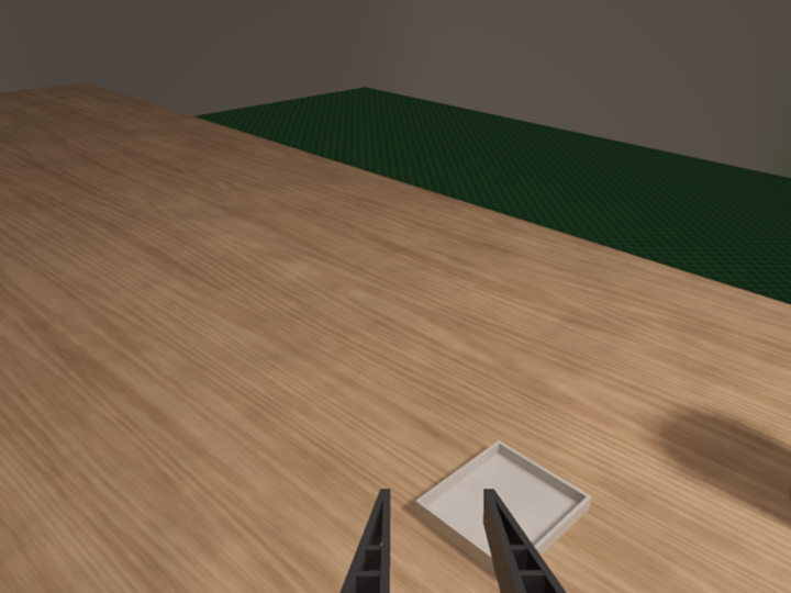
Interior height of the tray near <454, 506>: 0.3 inches
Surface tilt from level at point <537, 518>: 0 degrees
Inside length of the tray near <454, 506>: 2.9 inches
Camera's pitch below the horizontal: 28 degrees
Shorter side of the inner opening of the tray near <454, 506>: 2.5 inches
